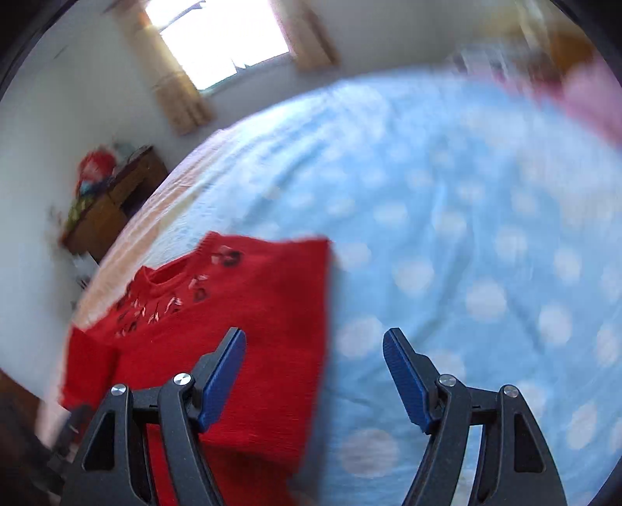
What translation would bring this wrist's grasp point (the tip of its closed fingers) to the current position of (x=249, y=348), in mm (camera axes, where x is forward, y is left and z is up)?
(6, 39, -12)

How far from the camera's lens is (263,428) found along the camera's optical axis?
0.10m

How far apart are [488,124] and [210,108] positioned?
1979 millimetres

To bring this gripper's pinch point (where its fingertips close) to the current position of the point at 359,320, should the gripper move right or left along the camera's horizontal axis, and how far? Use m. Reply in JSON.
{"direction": "right", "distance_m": 0.026}

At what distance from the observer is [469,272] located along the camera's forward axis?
12.7 centimetres

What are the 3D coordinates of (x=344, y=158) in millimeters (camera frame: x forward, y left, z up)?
(277, -39, 137)

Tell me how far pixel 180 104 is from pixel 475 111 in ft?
6.57

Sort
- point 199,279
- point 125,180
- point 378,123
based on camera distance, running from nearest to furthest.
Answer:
point 199,279, point 378,123, point 125,180

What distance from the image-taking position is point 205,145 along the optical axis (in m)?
0.83

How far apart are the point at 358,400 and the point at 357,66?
1.97 m

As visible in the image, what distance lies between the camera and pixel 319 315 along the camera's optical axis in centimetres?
13.9

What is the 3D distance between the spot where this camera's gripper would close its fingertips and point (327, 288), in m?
0.03

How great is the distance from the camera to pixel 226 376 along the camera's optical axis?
8.2 centimetres

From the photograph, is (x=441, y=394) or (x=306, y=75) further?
(x=306, y=75)

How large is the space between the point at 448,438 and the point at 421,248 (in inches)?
5.12

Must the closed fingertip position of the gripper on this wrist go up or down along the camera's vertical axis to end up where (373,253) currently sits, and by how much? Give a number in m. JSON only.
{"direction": "up", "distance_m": 0.047}

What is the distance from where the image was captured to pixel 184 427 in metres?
0.05

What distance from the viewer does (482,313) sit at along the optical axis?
0.11 meters

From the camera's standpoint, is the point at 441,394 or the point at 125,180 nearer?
the point at 441,394

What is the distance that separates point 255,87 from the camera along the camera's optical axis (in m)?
1.43

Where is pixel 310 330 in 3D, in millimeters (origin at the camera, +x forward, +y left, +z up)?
(133, 2, -36)

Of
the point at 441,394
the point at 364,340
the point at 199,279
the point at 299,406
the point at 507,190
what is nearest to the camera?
the point at 441,394

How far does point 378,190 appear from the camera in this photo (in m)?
0.21

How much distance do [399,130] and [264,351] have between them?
1.056ft

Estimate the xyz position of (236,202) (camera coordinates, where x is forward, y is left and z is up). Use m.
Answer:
(0.298, 0.102, 0.086)

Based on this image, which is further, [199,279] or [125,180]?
[125,180]

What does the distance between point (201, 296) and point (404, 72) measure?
1090 millimetres
